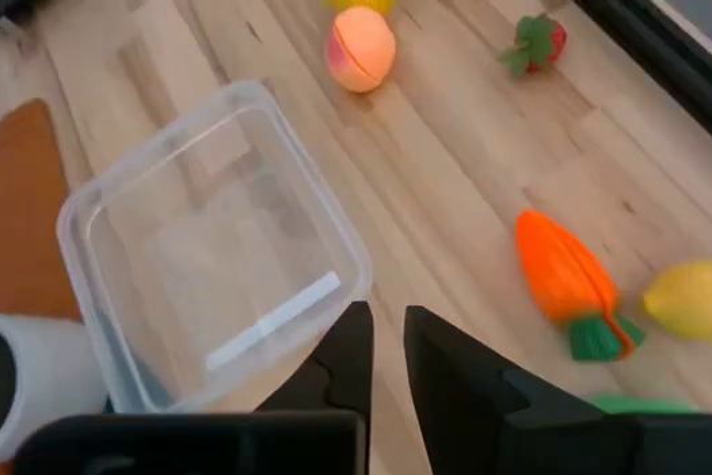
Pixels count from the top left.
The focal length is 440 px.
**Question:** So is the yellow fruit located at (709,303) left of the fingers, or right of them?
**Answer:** right

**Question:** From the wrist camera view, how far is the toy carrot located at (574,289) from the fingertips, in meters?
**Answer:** 0.171

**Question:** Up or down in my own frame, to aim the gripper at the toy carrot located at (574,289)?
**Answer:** down

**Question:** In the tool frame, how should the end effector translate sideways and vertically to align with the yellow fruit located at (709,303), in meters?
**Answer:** right by 0.174 and down by 0.046

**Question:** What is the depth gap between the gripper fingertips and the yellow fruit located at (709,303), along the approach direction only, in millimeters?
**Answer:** 98

